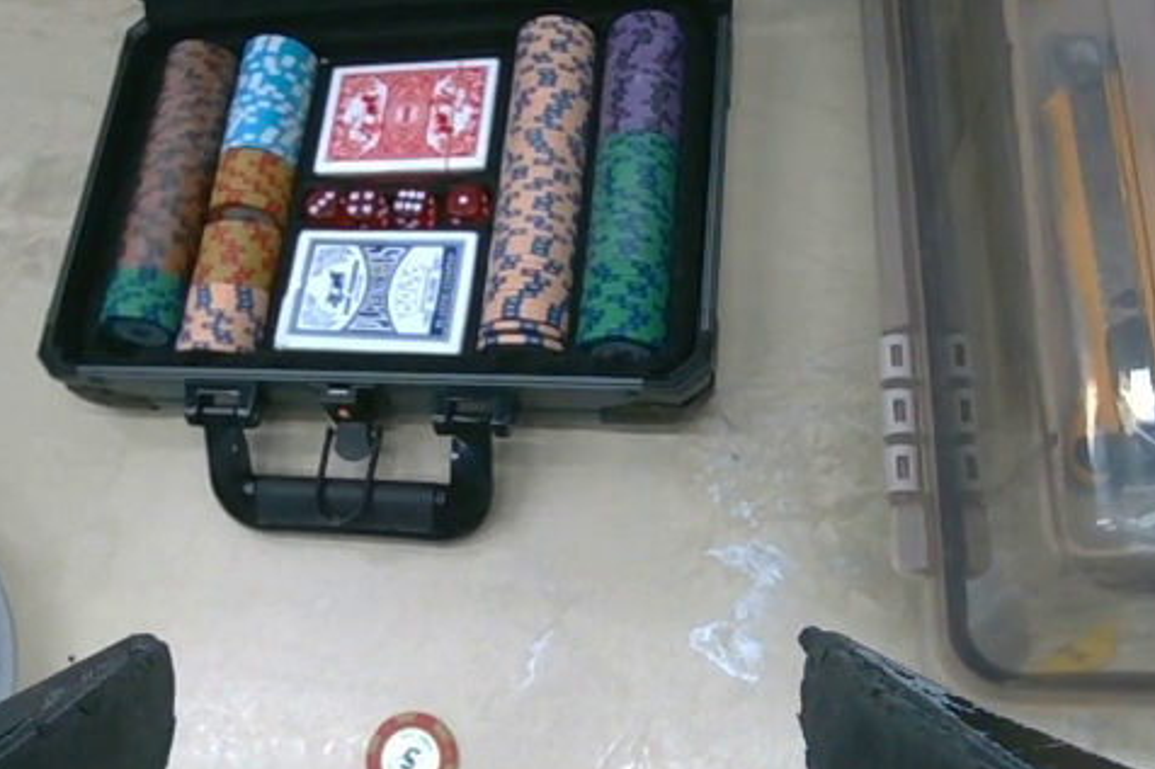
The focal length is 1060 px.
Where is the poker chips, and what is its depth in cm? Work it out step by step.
Position in the image: (539, 112)
Edge pixels: (498, 178), (582, 189)
Apparent size = √((582 - 498)² + (189 - 178)²) = 85 px
Real size ≈ 3.9 cm
Distance from the camera = focal length × real size / apparent size = 1060 × 3.9 / 85 = 48.6 cm
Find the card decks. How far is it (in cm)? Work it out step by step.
Position in the image: (408, 112)
Edge pixels: (324, 120), (494, 114)
Apparent size = √((494 - 324)² + (120 - 114)²) = 170 px
Real size ≈ 9.0 cm
Distance from the camera = focal length × real size / apparent size = 1060 × 9.0 / 170 = 56.1 cm
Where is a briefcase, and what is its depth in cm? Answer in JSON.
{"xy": [382, 389], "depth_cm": 46.8}
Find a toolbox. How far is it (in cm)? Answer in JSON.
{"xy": [1146, 319], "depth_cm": 24.4}
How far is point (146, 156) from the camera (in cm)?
54.4
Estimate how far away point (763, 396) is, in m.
0.475
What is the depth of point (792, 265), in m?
0.492
